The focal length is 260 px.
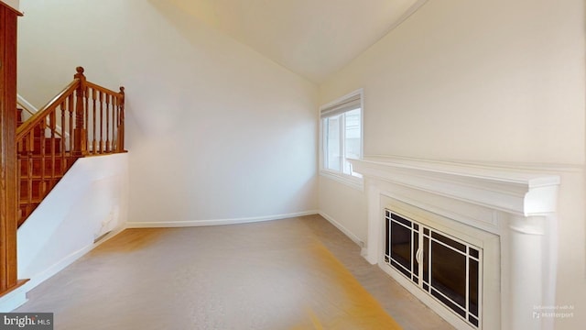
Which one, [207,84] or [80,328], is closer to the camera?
[80,328]

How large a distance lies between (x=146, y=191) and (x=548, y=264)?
175 inches

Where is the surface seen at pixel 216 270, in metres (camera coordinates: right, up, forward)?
(-0.77, -1.07, 2.58)

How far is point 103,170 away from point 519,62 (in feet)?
13.7

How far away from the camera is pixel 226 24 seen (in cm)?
375

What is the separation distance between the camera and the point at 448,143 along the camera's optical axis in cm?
182

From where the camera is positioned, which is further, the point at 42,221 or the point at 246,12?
the point at 246,12

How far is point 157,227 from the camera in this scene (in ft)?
13.1

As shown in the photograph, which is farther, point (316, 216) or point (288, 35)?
point (316, 216)

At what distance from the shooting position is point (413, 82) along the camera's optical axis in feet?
7.11

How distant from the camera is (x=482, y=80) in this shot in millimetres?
1548

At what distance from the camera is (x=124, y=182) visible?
3.88 metres

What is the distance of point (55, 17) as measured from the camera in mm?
3777

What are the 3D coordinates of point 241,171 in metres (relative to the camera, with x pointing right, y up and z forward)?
(-0.86, -0.11, 4.26)

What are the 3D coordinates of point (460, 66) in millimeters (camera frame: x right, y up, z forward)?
(1113, 656, 1706)

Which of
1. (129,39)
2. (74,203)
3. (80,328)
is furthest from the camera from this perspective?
(129,39)

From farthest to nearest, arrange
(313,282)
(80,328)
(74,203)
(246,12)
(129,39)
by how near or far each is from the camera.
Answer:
(129,39) → (246,12) → (74,203) → (313,282) → (80,328)

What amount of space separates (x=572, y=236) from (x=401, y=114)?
1438mm

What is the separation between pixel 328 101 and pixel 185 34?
2.46 meters

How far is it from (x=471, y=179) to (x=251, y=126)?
3428 millimetres

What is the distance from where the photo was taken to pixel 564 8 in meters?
1.16

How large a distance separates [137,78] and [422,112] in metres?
3.98

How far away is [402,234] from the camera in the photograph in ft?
7.48
